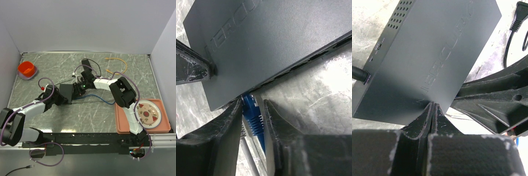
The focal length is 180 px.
camera range to the blue plug located at (253, 114) (millimeters): 142
the blue plug located at (253, 114) to point (229, 25) dist (millimeters): 70
farther-by point (188, 35) vs point (226, 161) (millimeters): 88
farther target (point (256, 64), point (318, 36)): point (256, 64)
